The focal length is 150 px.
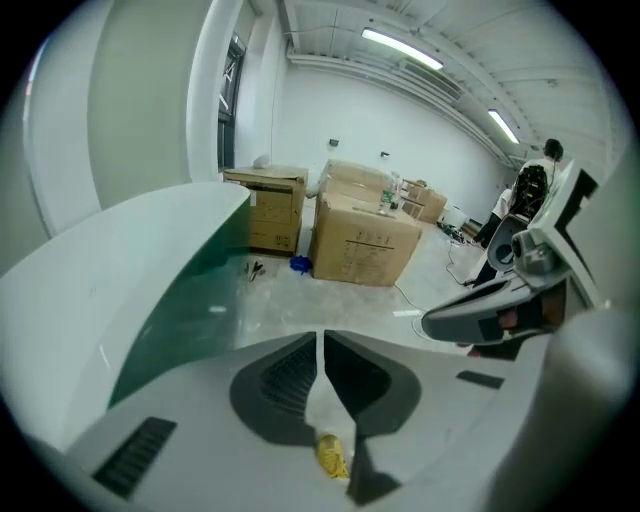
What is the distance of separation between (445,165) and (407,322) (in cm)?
418.7

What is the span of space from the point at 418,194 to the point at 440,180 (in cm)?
174.4

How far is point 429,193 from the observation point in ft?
8.047

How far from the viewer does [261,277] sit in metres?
0.863

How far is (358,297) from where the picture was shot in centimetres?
87.6

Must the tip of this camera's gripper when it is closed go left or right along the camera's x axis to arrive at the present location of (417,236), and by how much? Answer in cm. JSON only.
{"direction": "right", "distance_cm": 53.2}

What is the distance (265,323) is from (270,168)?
1037 millimetres

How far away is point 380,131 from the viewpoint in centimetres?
244.1

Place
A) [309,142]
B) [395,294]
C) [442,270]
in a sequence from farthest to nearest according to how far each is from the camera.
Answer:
[309,142], [442,270], [395,294]

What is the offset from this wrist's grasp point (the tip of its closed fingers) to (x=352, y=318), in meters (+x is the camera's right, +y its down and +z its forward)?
(0.162, 0.268, 0.641)

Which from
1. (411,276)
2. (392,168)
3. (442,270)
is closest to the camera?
(411,276)

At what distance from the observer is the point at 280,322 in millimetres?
663

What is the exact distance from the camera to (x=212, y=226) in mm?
202

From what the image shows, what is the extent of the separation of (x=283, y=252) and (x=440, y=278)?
4.648 ft

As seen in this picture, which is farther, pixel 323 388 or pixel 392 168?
pixel 392 168

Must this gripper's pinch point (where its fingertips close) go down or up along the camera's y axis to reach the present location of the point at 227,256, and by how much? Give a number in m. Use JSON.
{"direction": "up", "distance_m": 0.055}

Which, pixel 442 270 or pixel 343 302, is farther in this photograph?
pixel 442 270

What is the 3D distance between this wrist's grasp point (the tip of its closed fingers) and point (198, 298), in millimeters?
168

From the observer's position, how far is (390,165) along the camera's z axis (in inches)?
112.89

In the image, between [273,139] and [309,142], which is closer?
[273,139]

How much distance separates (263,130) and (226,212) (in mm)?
2159

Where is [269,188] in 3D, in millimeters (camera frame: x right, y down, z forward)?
(-270, -369, 743)

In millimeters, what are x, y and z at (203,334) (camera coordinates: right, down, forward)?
(-166, 110, 170)

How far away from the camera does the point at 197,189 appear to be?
0.543 metres

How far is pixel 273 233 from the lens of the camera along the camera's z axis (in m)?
0.920

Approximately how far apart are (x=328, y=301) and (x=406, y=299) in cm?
54.9

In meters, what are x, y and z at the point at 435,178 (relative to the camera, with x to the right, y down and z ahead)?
(2.864, -1.963, 2.955)
